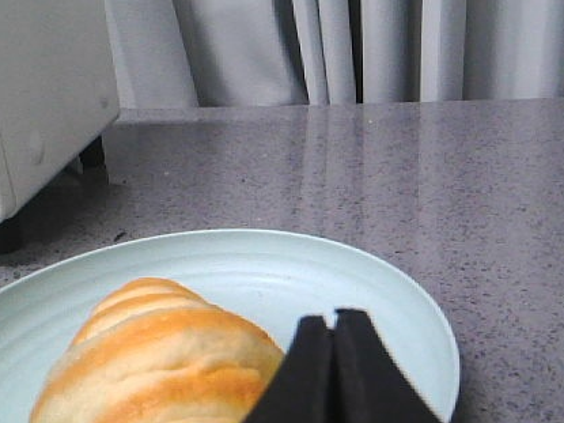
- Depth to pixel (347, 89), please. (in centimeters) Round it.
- I'd estimate 67 cm.
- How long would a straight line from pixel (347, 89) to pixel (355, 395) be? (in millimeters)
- ~608 mm
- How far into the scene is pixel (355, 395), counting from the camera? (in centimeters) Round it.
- Around 9 cm.
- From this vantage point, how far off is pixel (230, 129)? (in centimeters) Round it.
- I'd estimate 60 cm.
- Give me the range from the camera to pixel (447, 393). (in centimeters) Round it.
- Approximately 23 cm.
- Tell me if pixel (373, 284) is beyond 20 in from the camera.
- nope
